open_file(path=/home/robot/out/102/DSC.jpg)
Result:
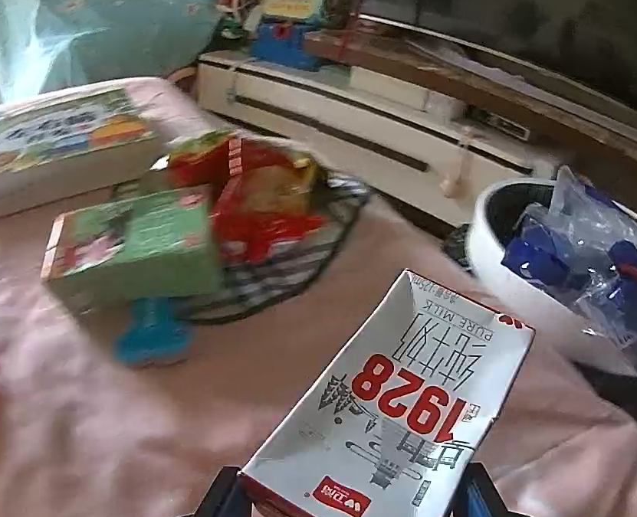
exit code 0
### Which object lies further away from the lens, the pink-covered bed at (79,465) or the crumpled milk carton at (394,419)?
Looks like the pink-covered bed.

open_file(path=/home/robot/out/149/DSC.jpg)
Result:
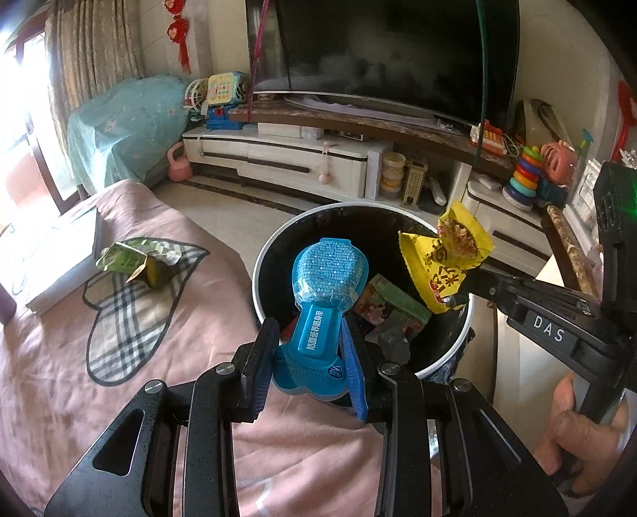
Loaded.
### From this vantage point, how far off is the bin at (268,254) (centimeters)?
23.2 cm.

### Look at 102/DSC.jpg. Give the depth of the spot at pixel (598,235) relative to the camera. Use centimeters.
I'd estimate 15.3 cm.

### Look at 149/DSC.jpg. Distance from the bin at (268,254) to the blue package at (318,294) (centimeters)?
Estimated: 11.7 cm.

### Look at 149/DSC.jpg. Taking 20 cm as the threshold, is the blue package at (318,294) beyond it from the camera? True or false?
False

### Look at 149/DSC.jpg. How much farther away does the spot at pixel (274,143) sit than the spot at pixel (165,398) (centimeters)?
The spot at pixel (274,143) sits 95.0 cm further back.

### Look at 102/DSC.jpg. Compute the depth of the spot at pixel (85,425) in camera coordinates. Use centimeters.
Close to 17.0 cm.

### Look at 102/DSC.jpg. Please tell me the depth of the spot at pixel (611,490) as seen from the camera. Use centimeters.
Roughly 15.7 cm.

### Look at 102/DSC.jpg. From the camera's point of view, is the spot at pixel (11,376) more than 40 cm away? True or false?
False

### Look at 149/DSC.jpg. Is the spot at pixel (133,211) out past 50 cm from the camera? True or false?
False

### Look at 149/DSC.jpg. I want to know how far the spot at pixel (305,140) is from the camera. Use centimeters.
Estimated at 98.6 cm.

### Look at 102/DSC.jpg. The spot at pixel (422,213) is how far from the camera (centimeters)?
Depth: 124.9 cm.

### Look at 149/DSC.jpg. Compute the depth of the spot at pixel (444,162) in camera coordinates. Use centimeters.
97.4 cm.

